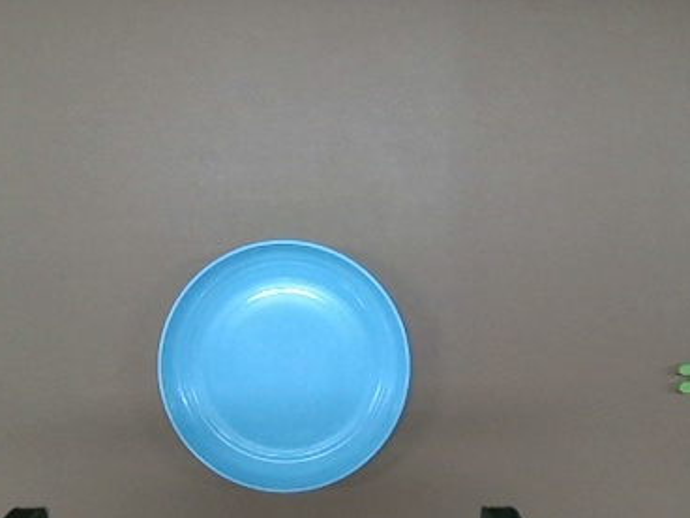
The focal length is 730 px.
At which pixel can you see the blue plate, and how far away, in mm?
[284,368], 586 mm

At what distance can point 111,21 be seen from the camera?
58.8 cm

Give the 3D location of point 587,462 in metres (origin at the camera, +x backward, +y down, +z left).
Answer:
(-0.602, 0.166, -0.197)

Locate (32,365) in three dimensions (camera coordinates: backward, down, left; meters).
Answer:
(-0.586, 0.087, 0.257)

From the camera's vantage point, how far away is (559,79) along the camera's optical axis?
601 mm

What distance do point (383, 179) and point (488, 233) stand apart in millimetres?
96

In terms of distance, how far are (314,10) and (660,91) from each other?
0.960 ft

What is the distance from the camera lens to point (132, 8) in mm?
589

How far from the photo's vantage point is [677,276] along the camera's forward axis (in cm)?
60.4

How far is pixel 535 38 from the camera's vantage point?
0.600 m

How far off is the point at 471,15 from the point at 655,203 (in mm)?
215

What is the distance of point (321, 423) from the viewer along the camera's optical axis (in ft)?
1.920

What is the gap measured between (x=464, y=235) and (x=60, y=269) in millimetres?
331

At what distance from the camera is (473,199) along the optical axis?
0.599 m

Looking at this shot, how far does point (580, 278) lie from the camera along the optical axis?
0.601m
